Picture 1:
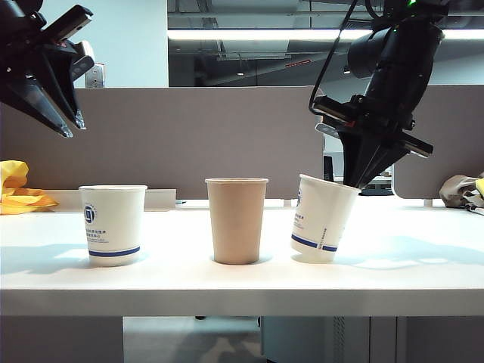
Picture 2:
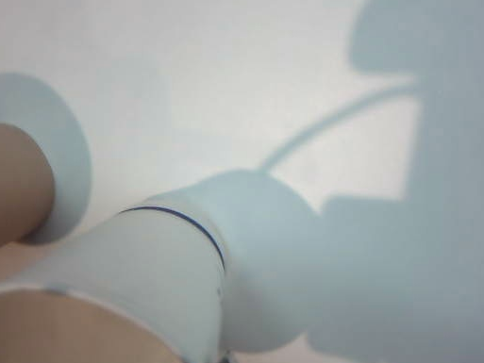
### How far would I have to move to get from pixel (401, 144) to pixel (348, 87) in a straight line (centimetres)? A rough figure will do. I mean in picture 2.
3 cm

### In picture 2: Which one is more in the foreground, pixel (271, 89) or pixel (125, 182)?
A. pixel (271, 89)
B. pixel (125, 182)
A

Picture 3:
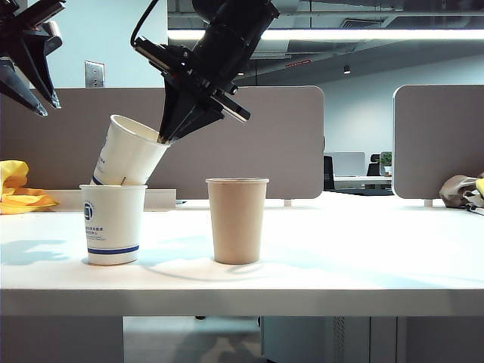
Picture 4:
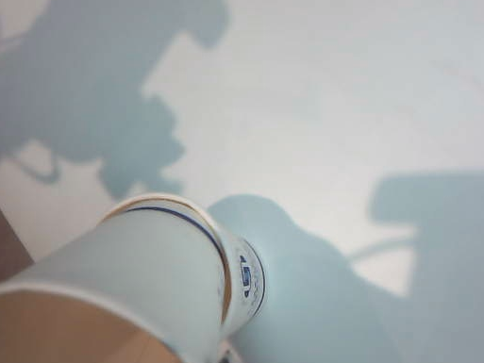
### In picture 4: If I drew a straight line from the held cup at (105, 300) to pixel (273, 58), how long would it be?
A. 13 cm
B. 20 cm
B

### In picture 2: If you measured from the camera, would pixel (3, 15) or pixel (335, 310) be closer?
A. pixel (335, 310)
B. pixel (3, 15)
A

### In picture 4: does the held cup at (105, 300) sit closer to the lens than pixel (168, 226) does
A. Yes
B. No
A

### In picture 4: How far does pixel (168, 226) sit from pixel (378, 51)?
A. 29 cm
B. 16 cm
B

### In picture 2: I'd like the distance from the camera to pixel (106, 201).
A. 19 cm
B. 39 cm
A

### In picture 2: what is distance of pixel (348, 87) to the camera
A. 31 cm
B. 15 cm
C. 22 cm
B

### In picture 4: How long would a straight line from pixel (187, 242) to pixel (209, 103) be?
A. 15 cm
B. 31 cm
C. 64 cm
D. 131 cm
A

